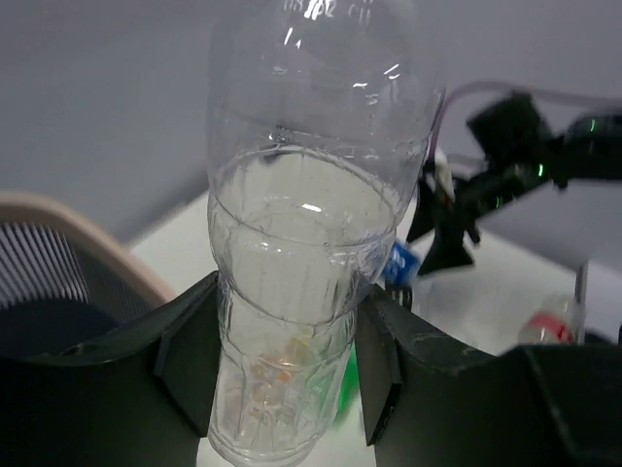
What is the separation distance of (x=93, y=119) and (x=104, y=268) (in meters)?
0.337

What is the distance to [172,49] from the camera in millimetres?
571

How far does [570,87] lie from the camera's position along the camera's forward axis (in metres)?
0.626

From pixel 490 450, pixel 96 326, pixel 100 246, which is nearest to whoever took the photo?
pixel 490 450

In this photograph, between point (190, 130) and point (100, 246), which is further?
point (190, 130)

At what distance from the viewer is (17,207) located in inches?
10.64

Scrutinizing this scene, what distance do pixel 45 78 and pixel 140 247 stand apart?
30.2cm

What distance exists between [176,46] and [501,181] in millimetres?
501

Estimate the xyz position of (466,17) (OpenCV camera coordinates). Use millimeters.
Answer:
(276, -373, 640)

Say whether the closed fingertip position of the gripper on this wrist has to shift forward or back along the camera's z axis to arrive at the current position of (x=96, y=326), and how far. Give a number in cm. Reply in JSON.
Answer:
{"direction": "forward", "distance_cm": 15.9}

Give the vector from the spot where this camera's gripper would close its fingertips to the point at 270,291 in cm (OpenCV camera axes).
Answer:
(-0.5, 0.0, -2.8)

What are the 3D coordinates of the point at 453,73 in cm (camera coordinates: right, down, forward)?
(27.6, -30.1, 69.7)

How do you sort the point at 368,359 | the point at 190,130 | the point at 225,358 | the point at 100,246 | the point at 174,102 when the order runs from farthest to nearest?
the point at 190,130 > the point at 174,102 > the point at 100,246 > the point at 225,358 > the point at 368,359

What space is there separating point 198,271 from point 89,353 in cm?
58.8

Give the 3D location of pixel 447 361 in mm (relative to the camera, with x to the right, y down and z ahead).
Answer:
(25, 21, 65)

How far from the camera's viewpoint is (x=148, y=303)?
0.816 ft

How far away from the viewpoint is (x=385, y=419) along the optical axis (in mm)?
87

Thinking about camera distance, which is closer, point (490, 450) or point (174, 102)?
point (490, 450)

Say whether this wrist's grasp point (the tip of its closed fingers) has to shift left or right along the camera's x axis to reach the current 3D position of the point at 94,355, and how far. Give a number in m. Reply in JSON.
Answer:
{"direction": "left", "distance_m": 0.033}

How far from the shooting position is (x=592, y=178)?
1.311 ft

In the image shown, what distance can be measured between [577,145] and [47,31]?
22.96 inches

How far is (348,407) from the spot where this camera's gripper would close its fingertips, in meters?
0.423

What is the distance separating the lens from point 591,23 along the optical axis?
57.2 centimetres

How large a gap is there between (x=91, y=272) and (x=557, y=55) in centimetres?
73.2

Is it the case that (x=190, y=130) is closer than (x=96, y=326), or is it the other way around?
(x=96, y=326)

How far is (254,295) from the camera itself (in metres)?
0.123

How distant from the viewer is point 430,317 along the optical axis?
0.638 m
